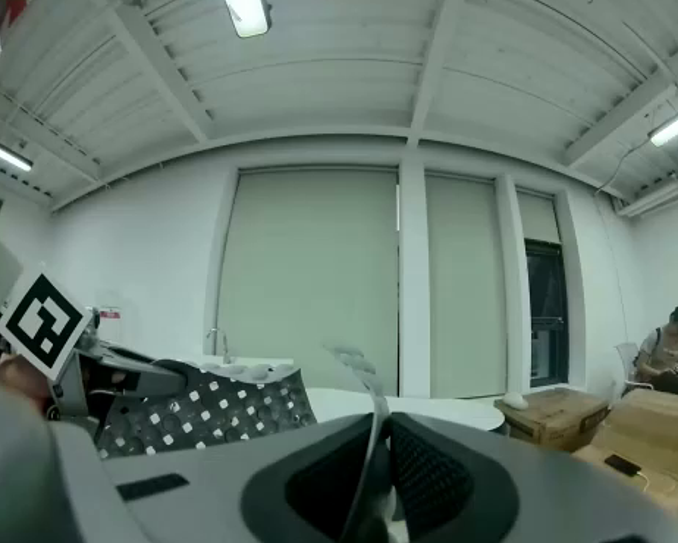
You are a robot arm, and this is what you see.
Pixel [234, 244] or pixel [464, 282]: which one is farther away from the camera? pixel [234, 244]
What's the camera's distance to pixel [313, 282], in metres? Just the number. 1.84
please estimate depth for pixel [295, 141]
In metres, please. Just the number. 2.00
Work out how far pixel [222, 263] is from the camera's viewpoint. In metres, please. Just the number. 1.96
